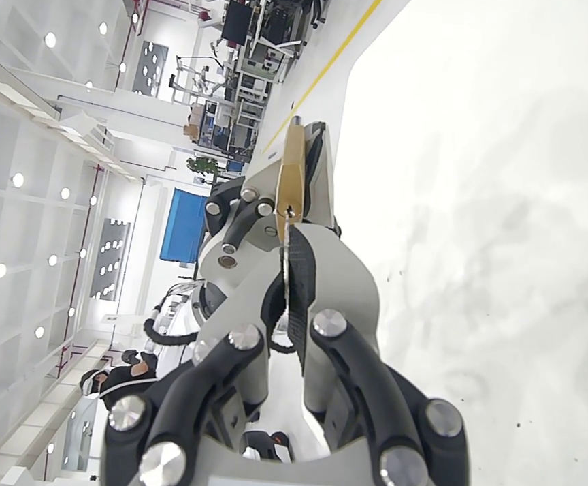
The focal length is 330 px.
<question>Give me the range from the camera to the spot at pixel (518, 61). In m, please.</question>
<answer>0.24m</answer>
<question>Taking depth into account, what's the distance between the spot at pixel (33, 448) and the padlock at (291, 174), in m?</question>
<answer>6.20m</answer>
<question>farther from camera: the padlock at (291, 174) than the spot at pixel (191, 208)? Yes or no?</question>
<answer>no</answer>
<question>Answer this for the image: the spot at pixel (37, 114) closer to the camera than the spot at pixel (373, 138)? Yes or no?</question>
<answer>no</answer>
<question>How much distance separates the camera from the spot at pixel (24, 306), in m?</question>
<answer>4.42m</answer>
<question>Where along the depth axis is the spot at pixel (217, 230), counting from the camera, in m?</question>
<answer>0.20m</answer>
<question>Need depth of the spot at pixel (33, 448) from the camera. In m, please.</question>
<answer>4.11m</answer>
